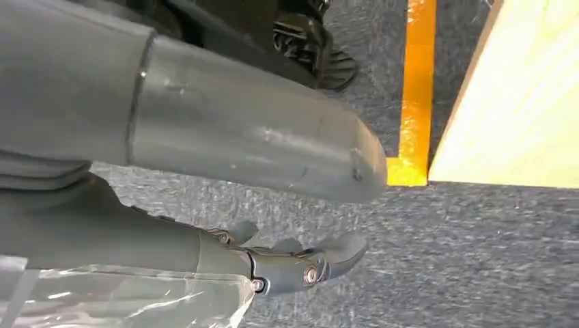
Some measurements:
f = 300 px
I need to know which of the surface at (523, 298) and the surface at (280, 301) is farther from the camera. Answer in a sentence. The more distant is the surface at (280, 301).
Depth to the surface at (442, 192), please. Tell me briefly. Roughly 634 millimeters from the viewpoint.
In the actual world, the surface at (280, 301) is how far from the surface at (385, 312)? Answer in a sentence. It's about 237 millimeters.
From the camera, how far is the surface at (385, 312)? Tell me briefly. About 618 millimeters.
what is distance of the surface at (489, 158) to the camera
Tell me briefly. Looks like 435 millimeters.
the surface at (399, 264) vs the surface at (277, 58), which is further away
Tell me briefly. Farther: the surface at (399, 264)
